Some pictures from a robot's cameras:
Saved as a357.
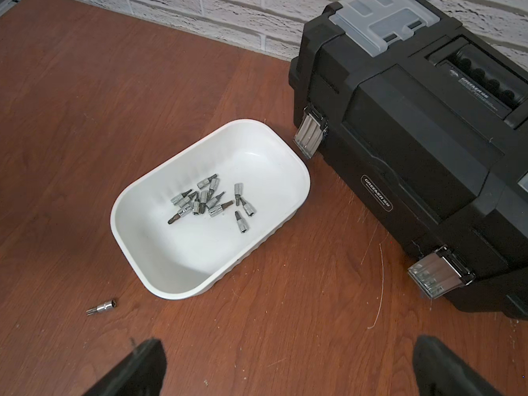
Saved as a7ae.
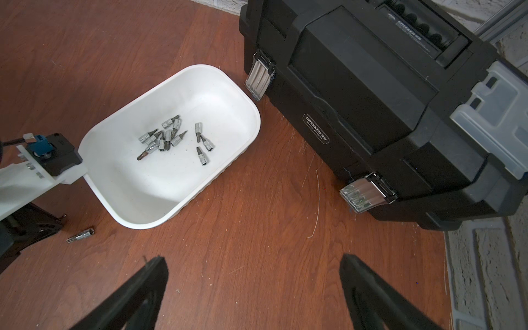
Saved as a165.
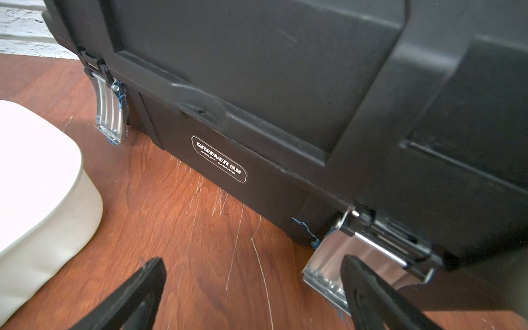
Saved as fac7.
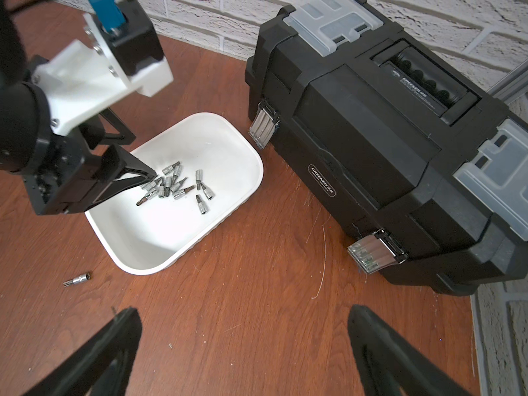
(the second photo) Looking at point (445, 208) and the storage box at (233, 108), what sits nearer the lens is point (445, 208).
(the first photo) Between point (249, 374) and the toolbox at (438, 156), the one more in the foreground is the toolbox at (438, 156).
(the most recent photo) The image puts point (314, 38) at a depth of 29 centimetres.
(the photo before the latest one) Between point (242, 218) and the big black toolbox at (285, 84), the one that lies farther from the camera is point (242, 218).
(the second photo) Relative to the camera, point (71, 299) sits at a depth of 25 centimetres.
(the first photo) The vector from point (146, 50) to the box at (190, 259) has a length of 43 centimetres.
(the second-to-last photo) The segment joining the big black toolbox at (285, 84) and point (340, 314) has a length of 16 centimetres.
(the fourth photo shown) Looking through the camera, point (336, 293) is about 36 centimetres away.
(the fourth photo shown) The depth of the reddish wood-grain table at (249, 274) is 35 centimetres.
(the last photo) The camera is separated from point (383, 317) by 36 centimetres.
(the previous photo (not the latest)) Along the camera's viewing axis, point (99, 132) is 22 centimetres out.
